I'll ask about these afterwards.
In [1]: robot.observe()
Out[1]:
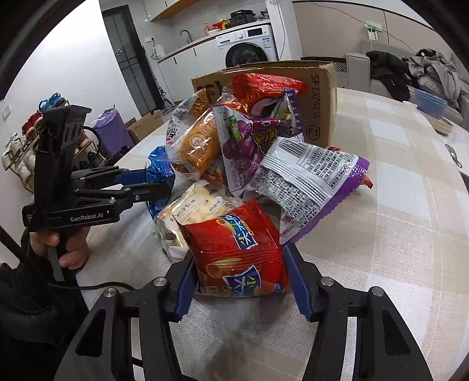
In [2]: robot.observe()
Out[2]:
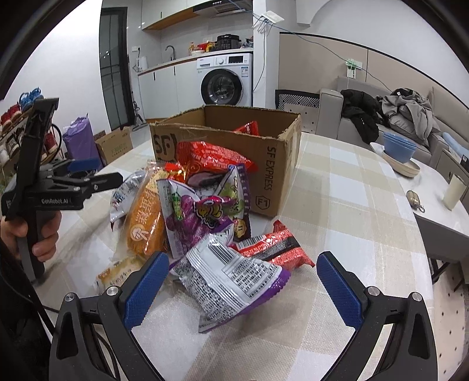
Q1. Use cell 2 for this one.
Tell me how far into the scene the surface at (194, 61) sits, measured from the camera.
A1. 1.575m, roughly.

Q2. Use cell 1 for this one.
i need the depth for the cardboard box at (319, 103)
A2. I'd estimate 0.166m.

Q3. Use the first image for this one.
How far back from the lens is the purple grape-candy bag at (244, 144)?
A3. 0.157m or so.

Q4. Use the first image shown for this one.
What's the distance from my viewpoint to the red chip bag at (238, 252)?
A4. Close to 0.099m.

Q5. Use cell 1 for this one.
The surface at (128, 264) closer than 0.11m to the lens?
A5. No.

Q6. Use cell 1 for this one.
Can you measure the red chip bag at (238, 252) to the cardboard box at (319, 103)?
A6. I'd say 0.179m.

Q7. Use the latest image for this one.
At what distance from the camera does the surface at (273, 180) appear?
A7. I'd estimate 0.195m.

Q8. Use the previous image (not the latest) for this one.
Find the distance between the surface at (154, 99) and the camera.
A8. Estimated at 2.301m.

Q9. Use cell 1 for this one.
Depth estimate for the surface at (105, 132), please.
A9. I'd say 1.080m.

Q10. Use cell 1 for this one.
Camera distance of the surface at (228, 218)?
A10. Around 0.107m.

